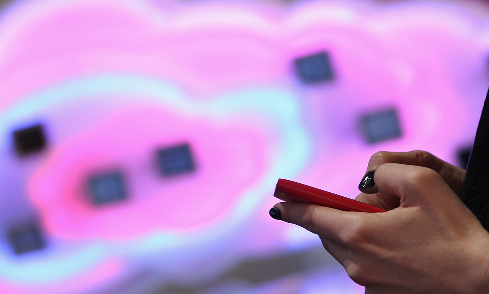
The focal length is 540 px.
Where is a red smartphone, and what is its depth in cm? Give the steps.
Pixel: (319, 197)
Edges: (275, 187), (385, 211)
Span in the image = √((385 − 275)² + (211 − 187)²) = 113 px
Real span ≈ 10.5 cm
Distance = focal length × real span / span in the image = 540 × 10.5 / 113 = 50.2 cm
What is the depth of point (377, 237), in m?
0.459
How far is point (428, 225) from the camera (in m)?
0.454
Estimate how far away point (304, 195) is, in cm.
50.9
